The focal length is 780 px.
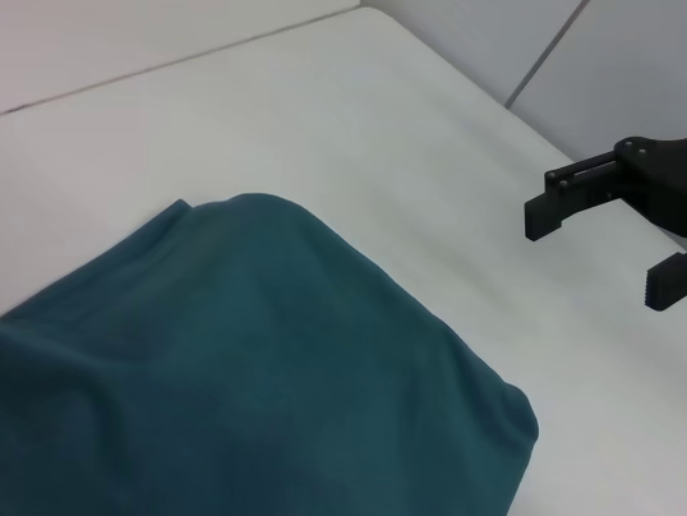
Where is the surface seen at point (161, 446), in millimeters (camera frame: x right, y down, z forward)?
(-81, 84, 344)

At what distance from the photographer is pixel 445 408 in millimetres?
439

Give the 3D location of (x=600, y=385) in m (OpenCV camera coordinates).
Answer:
(0.178, 0.088, 0.538)

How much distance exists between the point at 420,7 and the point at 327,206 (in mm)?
368

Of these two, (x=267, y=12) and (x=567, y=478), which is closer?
(x=567, y=478)

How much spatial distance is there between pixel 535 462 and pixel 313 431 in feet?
0.477

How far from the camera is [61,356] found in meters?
0.351

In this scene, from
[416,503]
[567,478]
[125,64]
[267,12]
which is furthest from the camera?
[267,12]

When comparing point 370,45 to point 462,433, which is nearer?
point 462,433

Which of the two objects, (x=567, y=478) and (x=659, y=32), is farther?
(x=659, y=32)

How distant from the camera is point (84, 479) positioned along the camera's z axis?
1.043ft

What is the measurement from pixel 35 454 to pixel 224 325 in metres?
0.121

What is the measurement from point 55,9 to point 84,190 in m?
0.174

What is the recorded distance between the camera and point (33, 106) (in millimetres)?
457

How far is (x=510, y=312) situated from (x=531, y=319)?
0.019 metres

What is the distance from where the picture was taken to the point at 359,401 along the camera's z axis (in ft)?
1.364

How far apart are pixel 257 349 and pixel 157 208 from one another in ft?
0.345

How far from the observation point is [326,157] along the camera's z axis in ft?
1.878

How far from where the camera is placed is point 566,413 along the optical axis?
49.9cm

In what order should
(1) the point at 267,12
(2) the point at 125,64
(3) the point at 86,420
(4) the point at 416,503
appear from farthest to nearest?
(1) the point at 267,12 > (2) the point at 125,64 > (4) the point at 416,503 > (3) the point at 86,420

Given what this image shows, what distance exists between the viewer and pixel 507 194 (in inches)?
26.26

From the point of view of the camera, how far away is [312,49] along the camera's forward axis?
2.228 feet

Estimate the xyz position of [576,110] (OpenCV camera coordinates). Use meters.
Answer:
(0.227, -0.144, 0.767)
